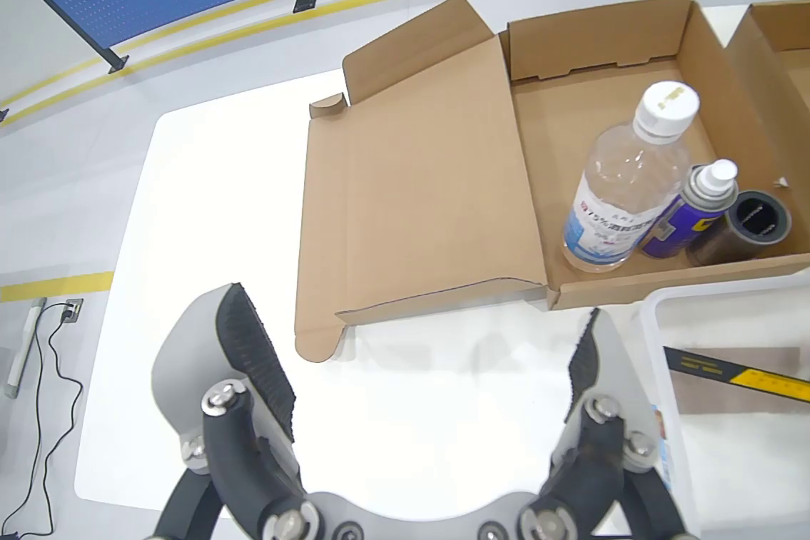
Prompt: Work out whether the bottle @ (x=639, y=162) or the spray can @ (x=709, y=192) is the more distant one.
Response: The spray can

Prompt: Let me know whether the bottle @ (x=639, y=162) exceeds 10 cm in width.
Response: Nope

